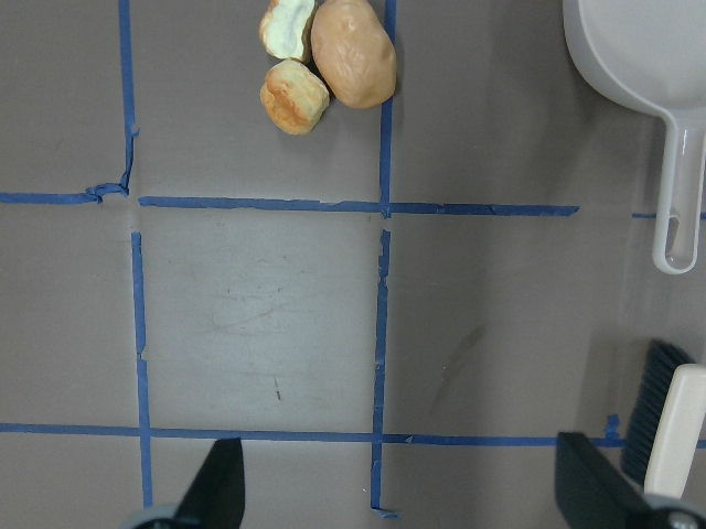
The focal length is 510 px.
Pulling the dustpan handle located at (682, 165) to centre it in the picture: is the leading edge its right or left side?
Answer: Left
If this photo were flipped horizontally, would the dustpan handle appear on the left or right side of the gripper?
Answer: Left
